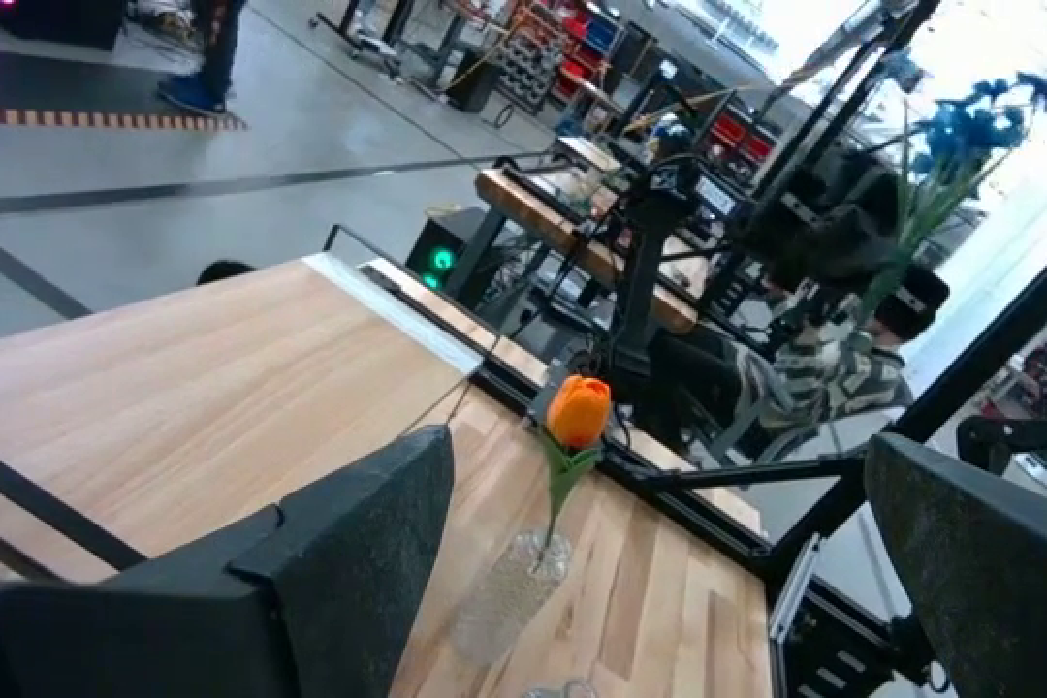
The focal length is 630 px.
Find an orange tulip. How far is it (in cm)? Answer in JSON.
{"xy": [580, 406], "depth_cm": 37.0}
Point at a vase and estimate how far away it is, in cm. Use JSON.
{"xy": [520, 582], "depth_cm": 50.6}
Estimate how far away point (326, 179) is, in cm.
330.4
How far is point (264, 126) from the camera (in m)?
3.377
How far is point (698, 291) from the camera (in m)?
1.938
